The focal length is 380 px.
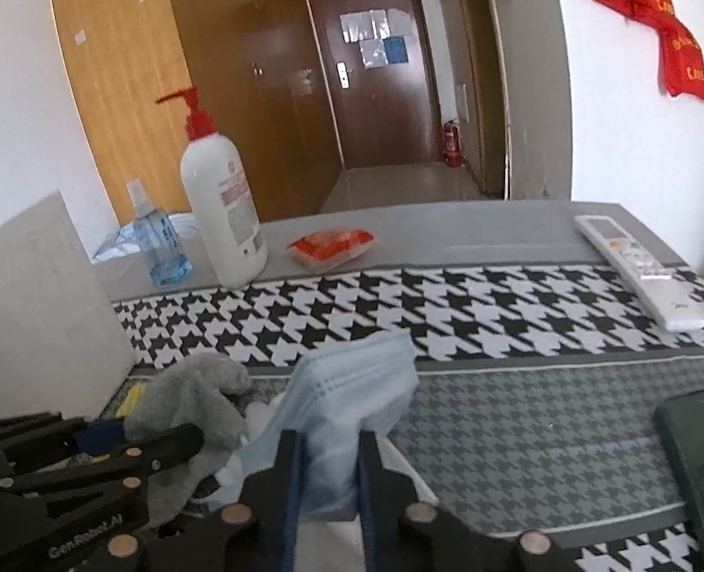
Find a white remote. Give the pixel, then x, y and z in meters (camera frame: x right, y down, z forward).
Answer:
(634,270), at (0.235, -0.023, 0.251)

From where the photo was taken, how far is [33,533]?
66 millimetres

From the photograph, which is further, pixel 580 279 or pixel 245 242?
pixel 245 242

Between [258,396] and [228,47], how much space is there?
1.785m

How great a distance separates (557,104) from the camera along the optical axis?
3.493 ft

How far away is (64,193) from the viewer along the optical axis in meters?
1.178

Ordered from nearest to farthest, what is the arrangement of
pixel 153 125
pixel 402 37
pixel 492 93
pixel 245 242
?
1. pixel 245 242
2. pixel 153 125
3. pixel 492 93
4. pixel 402 37

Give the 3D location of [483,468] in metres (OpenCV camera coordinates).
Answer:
(0.065, 0.085, 0.158)

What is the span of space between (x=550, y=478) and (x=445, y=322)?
13.5 centimetres

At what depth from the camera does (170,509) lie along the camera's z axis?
146 millimetres

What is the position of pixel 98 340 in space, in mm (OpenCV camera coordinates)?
(-191, 35, 237)

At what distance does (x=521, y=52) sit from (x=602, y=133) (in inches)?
22.84

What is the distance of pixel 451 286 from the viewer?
299mm

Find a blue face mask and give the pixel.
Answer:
(356, 381)

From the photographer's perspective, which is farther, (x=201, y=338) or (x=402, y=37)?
(x=402, y=37)

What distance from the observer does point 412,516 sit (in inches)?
2.78

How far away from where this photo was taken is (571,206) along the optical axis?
41.9 centimetres

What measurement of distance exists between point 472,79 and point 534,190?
133.2cm

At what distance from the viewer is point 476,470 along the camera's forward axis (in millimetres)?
158
